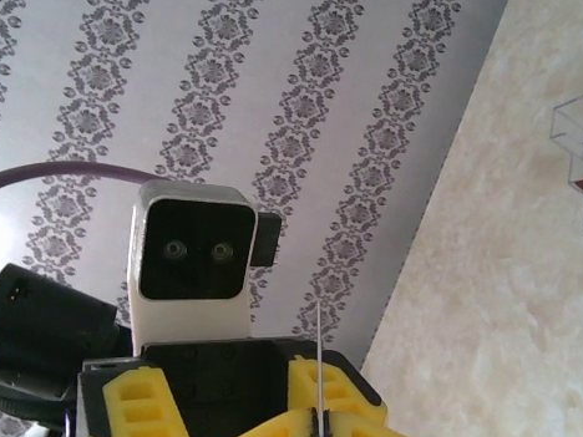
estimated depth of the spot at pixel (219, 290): 7.9 in
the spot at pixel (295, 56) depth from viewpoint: 27.3 in
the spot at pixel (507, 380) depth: 16.5 in
